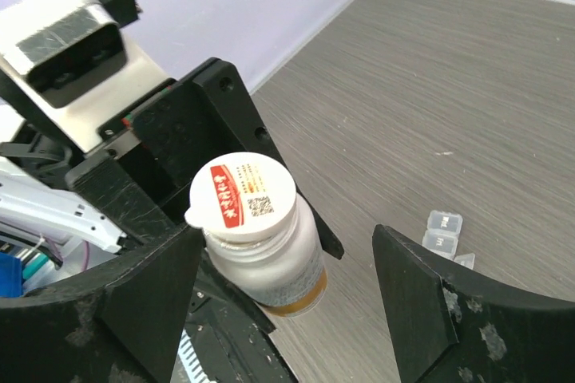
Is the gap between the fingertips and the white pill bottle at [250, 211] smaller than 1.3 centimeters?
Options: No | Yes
No
